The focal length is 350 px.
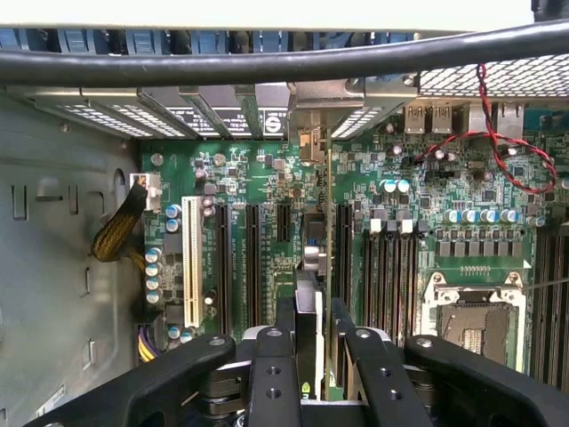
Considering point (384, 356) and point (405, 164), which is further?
point (405, 164)

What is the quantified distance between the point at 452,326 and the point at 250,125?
197mm

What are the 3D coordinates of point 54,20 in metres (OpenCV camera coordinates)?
(-0.055, -0.047, 0.082)

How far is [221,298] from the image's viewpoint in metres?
0.236

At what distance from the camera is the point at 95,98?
0.421 ft

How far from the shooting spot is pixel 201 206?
237mm

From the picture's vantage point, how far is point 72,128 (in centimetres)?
16.8

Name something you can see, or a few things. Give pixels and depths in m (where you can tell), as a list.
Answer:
- gpu [311, 253]
- CPU socket [471, 329]: 0.249 m

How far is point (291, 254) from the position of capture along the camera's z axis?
0.800 ft

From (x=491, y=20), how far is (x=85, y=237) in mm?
194

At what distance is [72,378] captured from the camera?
170 mm

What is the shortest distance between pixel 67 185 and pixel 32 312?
0.195ft

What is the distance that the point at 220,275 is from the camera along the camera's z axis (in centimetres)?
23.6

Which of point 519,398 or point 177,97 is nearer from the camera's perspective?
point 519,398

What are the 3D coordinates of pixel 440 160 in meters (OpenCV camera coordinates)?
(0.108, -0.039, 0.240)

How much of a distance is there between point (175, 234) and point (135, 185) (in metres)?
0.050

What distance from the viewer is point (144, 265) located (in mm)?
243
